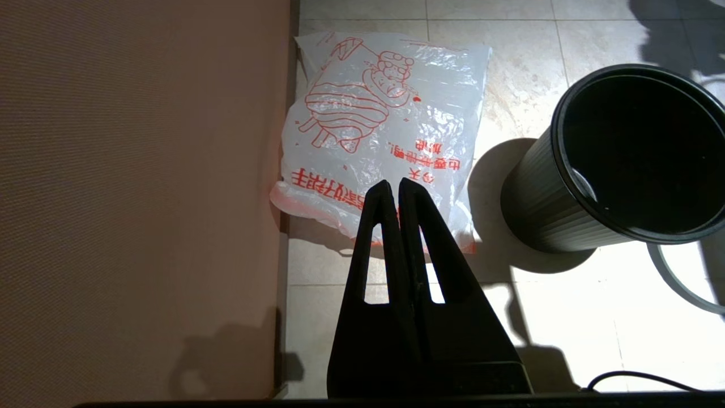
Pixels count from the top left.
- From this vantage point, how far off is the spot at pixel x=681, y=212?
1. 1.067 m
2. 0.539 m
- 2
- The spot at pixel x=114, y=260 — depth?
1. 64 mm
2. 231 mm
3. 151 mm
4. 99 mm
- 2
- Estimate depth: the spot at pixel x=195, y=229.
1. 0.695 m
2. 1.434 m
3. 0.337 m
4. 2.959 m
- 3
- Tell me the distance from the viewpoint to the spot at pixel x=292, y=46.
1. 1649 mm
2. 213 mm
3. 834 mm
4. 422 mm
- 3
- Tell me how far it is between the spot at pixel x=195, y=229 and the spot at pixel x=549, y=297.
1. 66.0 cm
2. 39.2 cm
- 1
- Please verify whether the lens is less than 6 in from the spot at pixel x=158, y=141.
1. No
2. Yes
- 1
